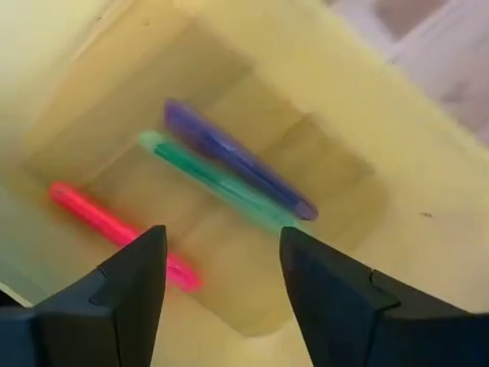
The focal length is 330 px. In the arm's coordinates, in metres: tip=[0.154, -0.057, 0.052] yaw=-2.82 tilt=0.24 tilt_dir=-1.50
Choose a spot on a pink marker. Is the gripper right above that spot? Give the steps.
Pink marker: pixel (82, 207)
Going straight down, the gripper lands at: (211, 210)
Error right in the picture ≈ -0.065 m
Error up in the picture ≈ 0.003 m
Picture right, in the arm's axes = (cos(yaw), sin(yaw)) = (cos(-2.82), sin(-2.82)) = (-0.949, -0.316)
Picture up, in the arm's axes = (-sin(yaw), cos(yaw)) = (0.316, -0.949)
Move = error right * picture right + error up * picture up = -0.065 * (-0.949, -0.316) + 0.003 * (0.316, -0.949) = (0.063, 0.018) m
Target = tip + move = (0.154, -0.057) + (0.063, 0.018) = (0.217, -0.039) m
Length of the move = sqrt(0.063^2 + 0.018^2) = 0.066 m
Lined up (within 0.02 m)? 0.066 >= 0.02, so no
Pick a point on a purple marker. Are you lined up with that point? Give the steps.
Purple marker: pixel (211, 142)
Going straight down, the gripper lands at: (211, 210)
Error right in the picture ≈ -0.001 m
Error up in the picture ≈ 0.035 m
Picture right, in the arm's axes = (cos(yaw), sin(yaw)) = (cos(-2.82), sin(-2.82)) = (-0.949, -0.316)
Picture up, in the arm's axes = (-sin(yaw), cos(yaw)) = (0.316, -0.949)
Move = error right * picture right + error up * picture up = -0.001 * (-0.949, -0.316) + 0.035 * (0.316, -0.949) = (0.012, -0.033) m
Target = tip + move = (0.154, -0.057) + (0.012, -0.033) = (0.166, -0.090) m
Length of the move = sqrt(0.012^2 + (-0.033)^2) = 0.035 m
Lined up (within 0.02 m)? 0.035 >= 0.02, so no
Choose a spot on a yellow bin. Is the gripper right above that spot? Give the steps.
Yellow bin: pixel (37, 81)
Going straight down, the gripper lands at: (211, 210)
Error right in the picture ≈ -0.085 m
Error up in the picture ≈ 0.064 m
Picture right, in the arm's axes = (cos(yaw), sin(yaw)) = (cos(-2.82), sin(-2.82)) = (-0.949, -0.316)
Picture up, in the arm's axes = (-sin(yaw), cos(yaw)) = (0.316, -0.949)
Move = error right * picture right + error up * picture up = -0.085 * (-0.949, -0.316) + 0.064 * (0.316, -0.949) = (0.101, -0.034) m
Target = tip + move = (0.154, -0.057) + (0.101, -0.034) = (0.255, -0.091) m
Length of the move = sqrt(0.101^2 + (-0.034)^2) = 0.107 m
Lined up (within 0.02 m)? 0.107 >= 0.02, so no
